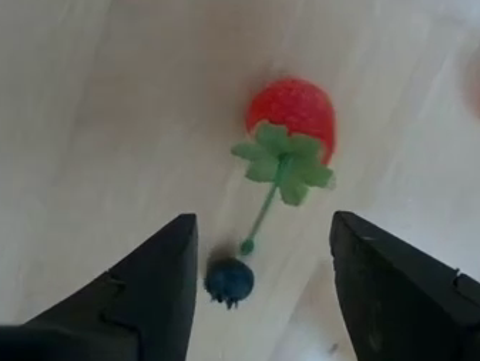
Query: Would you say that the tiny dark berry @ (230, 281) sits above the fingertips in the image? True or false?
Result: False.
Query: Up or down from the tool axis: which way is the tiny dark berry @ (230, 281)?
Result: Down.
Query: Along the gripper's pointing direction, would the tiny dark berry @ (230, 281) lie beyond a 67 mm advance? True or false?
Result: False.
